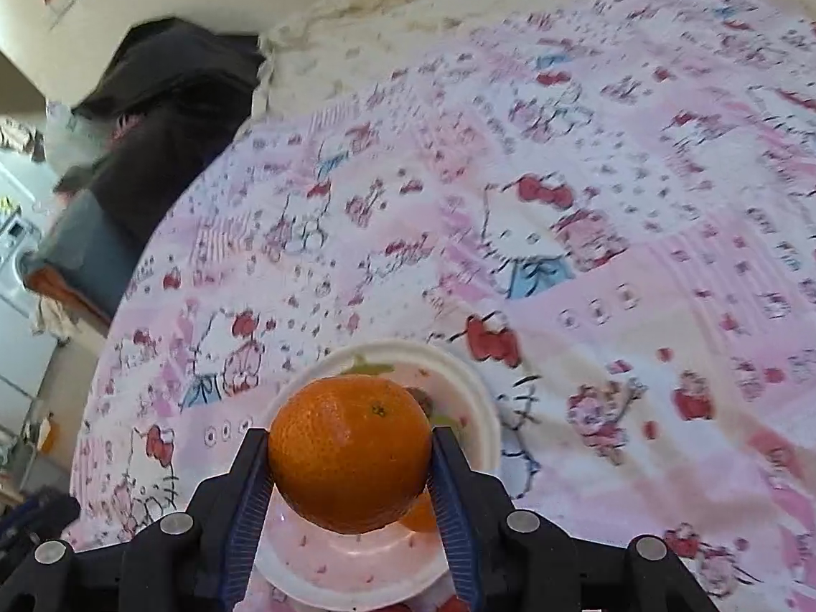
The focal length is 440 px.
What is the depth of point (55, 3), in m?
1.017
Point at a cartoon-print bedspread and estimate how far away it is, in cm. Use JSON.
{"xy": [655, 280], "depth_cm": 23.6}
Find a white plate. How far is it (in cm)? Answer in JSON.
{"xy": [479, 416], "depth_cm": 26.5}
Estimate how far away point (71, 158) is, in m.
0.979
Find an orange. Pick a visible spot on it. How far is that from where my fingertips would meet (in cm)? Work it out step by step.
Where the fingertips would meet: at (353, 449), depth ≈ 12.9 cm
Orange: at (350, 454), depth ≈ 10.0 cm
Forward = object depth - fingertip depth = 10.0 - 12.9 = -2.9 cm
Right of the fingertips ≈ -0.1 cm
Down from the fingertips ≈ -0.7 cm
Straight-line distance = √(forward² + right² + down²) = √((-2.9)² + (-0.1)² + (-0.7)²) = 3.0 cm
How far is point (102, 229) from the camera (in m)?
0.609
